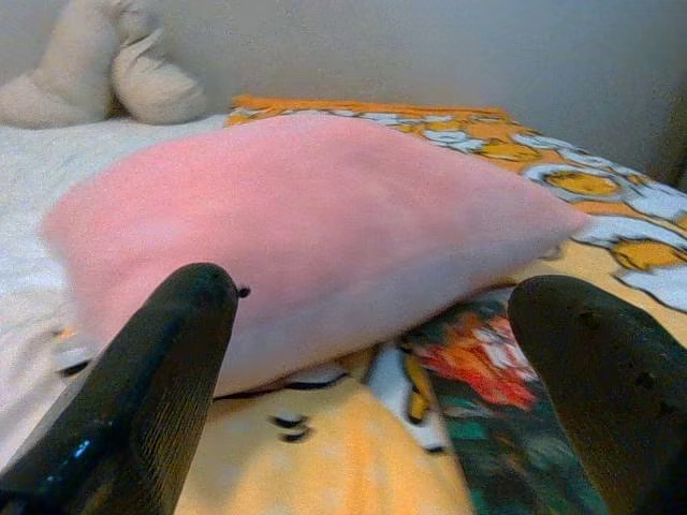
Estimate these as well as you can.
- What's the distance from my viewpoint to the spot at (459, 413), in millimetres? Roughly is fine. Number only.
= 282
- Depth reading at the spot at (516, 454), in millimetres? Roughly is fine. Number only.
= 254
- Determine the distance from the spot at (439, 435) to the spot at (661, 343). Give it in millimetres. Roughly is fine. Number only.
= 225
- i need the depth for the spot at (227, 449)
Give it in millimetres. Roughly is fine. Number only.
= 224
